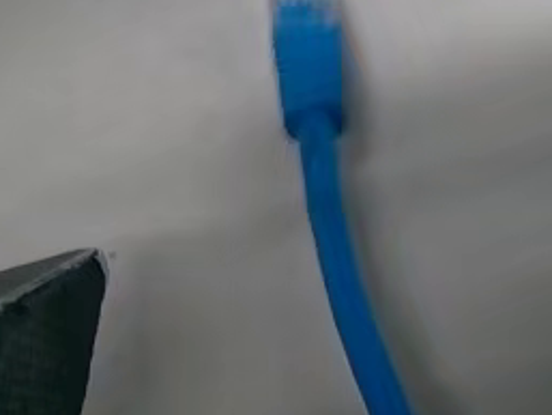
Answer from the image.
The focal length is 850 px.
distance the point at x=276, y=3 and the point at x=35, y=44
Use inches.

1.5 inches

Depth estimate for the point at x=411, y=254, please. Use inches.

4.3 inches

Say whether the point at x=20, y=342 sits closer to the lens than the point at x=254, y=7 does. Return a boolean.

True

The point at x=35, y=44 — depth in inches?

5.4 inches

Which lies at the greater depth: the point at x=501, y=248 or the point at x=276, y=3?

The point at x=276, y=3

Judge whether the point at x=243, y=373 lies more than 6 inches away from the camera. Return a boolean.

False

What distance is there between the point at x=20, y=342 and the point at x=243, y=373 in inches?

1.2 inches

